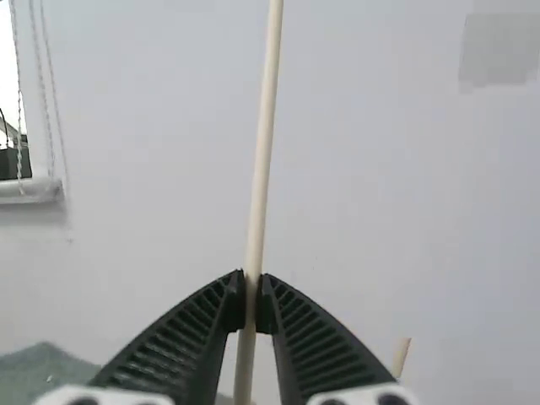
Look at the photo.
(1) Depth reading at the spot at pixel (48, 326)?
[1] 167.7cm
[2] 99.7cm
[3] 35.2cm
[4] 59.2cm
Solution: [4]
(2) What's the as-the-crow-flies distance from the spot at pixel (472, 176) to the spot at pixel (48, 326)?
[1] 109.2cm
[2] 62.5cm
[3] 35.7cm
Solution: [2]
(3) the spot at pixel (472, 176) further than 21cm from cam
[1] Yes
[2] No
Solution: [1]
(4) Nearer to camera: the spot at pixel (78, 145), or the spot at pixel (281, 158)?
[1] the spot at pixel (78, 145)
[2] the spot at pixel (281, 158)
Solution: [2]
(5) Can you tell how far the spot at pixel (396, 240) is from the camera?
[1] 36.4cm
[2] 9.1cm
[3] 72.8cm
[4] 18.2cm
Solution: [1]
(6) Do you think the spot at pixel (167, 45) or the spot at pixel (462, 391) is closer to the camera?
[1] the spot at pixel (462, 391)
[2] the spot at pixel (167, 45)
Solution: [1]
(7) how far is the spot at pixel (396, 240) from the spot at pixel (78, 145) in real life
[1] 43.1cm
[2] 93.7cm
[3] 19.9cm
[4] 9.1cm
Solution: [1]
